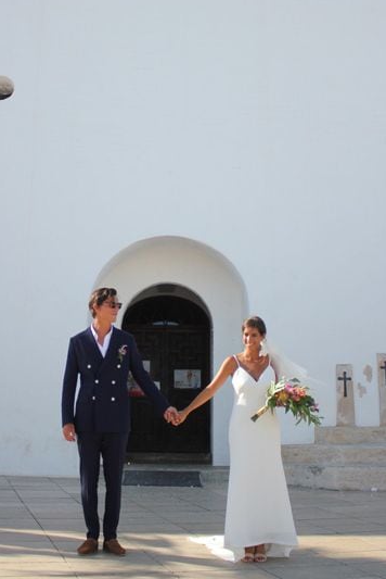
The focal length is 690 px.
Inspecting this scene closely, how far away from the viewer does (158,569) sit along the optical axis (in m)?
4.39

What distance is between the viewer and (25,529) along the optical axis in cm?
567

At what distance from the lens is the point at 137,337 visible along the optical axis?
11942 millimetres

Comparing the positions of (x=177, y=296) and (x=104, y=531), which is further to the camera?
(x=177, y=296)

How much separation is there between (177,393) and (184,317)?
1303 mm

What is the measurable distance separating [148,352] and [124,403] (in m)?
6.92

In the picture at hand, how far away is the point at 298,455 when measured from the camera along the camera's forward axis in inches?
373

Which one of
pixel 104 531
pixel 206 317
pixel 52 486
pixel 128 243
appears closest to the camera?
pixel 104 531

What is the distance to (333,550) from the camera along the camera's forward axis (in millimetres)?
5124

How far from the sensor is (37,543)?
16.7 ft

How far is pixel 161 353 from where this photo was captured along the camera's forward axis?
38.9 ft

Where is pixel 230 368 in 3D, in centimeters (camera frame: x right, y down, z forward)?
(27, 57, 510)

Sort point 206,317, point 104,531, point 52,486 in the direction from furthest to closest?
point 206,317 > point 52,486 > point 104,531

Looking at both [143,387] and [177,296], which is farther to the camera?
[177,296]

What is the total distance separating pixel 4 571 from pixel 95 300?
5.99 ft

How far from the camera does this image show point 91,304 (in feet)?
16.5

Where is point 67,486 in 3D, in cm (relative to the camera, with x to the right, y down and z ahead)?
(-153, 239, 857)

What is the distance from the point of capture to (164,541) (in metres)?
5.35

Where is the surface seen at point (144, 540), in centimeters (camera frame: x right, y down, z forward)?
(-37, 189, 536)

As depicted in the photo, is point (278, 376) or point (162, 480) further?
point (162, 480)

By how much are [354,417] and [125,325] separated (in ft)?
13.3

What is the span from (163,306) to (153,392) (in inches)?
281

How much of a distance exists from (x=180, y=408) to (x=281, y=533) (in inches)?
284
